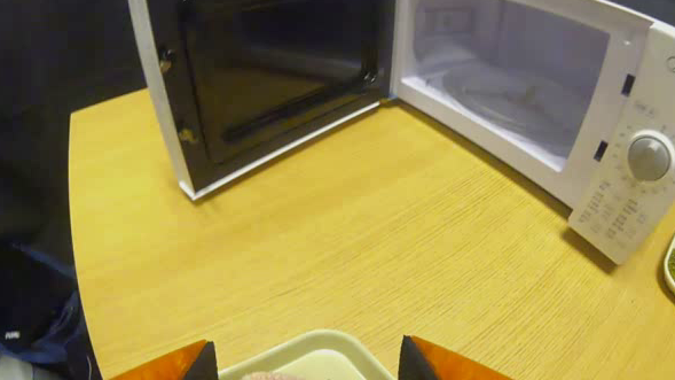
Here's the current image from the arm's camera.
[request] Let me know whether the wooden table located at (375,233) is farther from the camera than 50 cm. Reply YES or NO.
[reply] NO.
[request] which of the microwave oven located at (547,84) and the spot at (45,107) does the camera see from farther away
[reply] The spot at (45,107).
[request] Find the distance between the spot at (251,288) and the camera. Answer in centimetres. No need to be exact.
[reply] 28 cm.
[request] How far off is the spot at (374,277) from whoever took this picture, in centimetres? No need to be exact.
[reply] 30 cm.
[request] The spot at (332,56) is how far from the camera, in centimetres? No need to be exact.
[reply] 42 cm.
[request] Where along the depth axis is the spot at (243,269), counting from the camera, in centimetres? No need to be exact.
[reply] 30 cm.
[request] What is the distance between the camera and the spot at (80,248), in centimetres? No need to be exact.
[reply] 31 cm.
